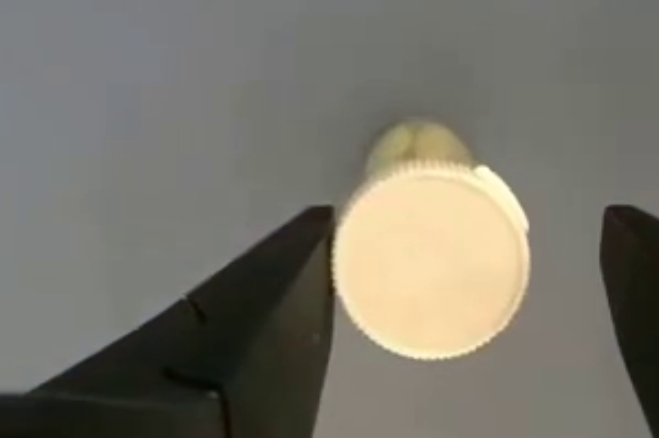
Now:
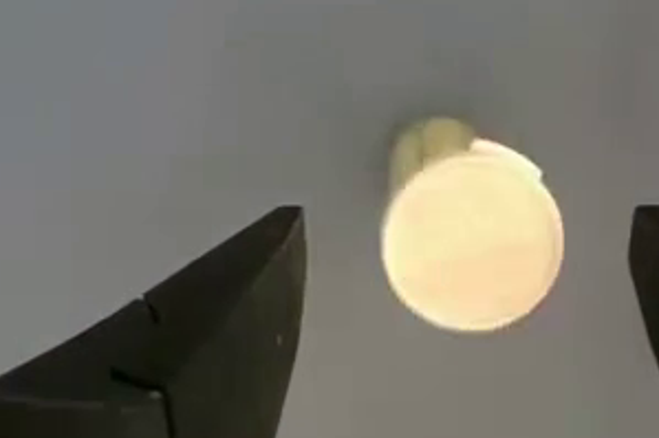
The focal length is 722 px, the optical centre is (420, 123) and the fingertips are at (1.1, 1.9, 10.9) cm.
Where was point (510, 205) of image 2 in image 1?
[472, 221]
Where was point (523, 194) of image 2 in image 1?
[486, 209]
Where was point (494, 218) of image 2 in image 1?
[455, 233]
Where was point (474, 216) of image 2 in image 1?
[434, 233]
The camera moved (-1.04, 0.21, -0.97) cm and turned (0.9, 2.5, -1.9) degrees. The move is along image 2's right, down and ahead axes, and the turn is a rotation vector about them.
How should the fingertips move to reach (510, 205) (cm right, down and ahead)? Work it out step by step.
Match in image 1: (472, 221)
Lens distortion: small
Corrected for the turn = (472, 221) rotated by (-0.9, -2.5, 1.9) degrees = (437, 234)
Disparity in x = 437 - 510 = -73 px
Pixels from centre = 437 - 420 = 17 px
Depth = (focal length × move right - pixels from centre × move ahead) / disparity = (722 × (-1.04) - 17 × (-0.97)) / (-73) = (-750.88 - (-16.49)) / (-73) = -734.39 / (-73) = 10.1 cm
Right of the camera = (x - centre x) × depth / focal length = (510 - 420) × 10.1 / 722 = 1.3 cm
Down from the camera = (y - centre y) × depth / focal length = (205 - 123) × 10.1 / 722 = 1.1 cm
Offset = (right, down, depth) - fingertips = (1.3, 1.1, 10.1) - (1.1, 1.9, 10.9) = (0.2, -0.8, -0.8) cm
Would closing now pinch that exact spot? yes
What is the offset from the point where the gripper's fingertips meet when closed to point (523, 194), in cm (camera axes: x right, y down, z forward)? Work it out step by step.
Match in image 1: (486, 209)
Lens distortion: small
Corrected for the turn = (486, 209) rotated by (-0.9, -2.5, 1.9) degrees = (451, 222)
Disparity in x = 451 - 523 = -72 px
Pixels from centre = 451 - 420 = 31 px
Depth = (focal length × move right - pixels from centre × move ahead) / disparity = (722 × (-1.04) - 31 × (-0.97)) / (-72) = (-750.88 - (-30.07)) / (-72) = -720.81 / (-72) = 10.0 cm
Right of the camera = (x - centre x) × depth / focal length = (523 - 420) × 10.0 / 722 = 1.4 cm
Down from the camera = (y - centre y) × depth / focal length = (194 - 123) × 10.0 / 722 = 1.0 cm
Offset = (right, down, depth) - fingertips = (1.4, 1.0, 10.0) - (1.1, 1.9, 10.9) = (0.3, -0.9, -0.9) cm
Would closing now pinch that exact spot? maybe
